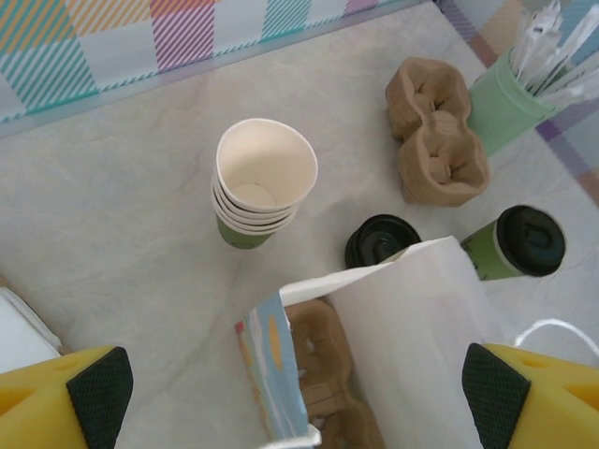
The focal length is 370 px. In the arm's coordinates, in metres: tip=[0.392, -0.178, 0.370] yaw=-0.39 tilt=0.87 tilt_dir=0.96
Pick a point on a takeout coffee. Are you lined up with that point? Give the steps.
Takeout coffee: at (514, 245)
Going straight down, the gripper lands at: (219, 373)
Error right in the picture: about 0.318 m
Error up in the picture: about 0.133 m
Picture right, in the arm's axes = (cos(yaw), sin(yaw)) = (cos(-0.39), sin(-0.39)) = (0.925, -0.380)
Picture up, in the arm's axes = (-sin(yaw), cos(yaw)) = (0.380, 0.925)
Move = error right * picture right + error up * picture up = 0.318 * (0.925, -0.380) + 0.133 * (0.380, 0.925) = (0.345, 0.002) m
Goal = tip + move = (0.392, -0.178) + (0.345, 0.002) = (0.737, -0.176) m
Distance to move = sqrt(0.345^2 + 0.002^2) = 0.345 m
Lined up (within 0.02 m)? 0.345 >= 0.02, so no
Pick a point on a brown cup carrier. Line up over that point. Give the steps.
Brown cup carrier: at (328, 370)
Going straight down, the gripper lands at: (219, 373)
Error right in the picture: about 0.121 m
Error up in the picture: about 0.002 m
Picture right, in the arm's axes = (cos(yaw), sin(yaw)) = (cos(-0.39), sin(-0.39)) = (0.925, -0.380)
Picture up, in the arm's axes = (-sin(yaw), cos(yaw)) = (0.380, 0.925)
Move = error right * picture right + error up * picture up = 0.121 * (0.925, -0.380) + 0.002 * (0.380, 0.925) = (0.113, -0.044) m
Goal = tip + move = (0.392, -0.178) + (0.113, -0.044) = (0.505, -0.222) m
Distance to move = sqrt(0.113^2 + (-0.044)^2) = 0.121 m
Lined up to begin with (within 0.02 m)? 0.121 >= 0.02, so no
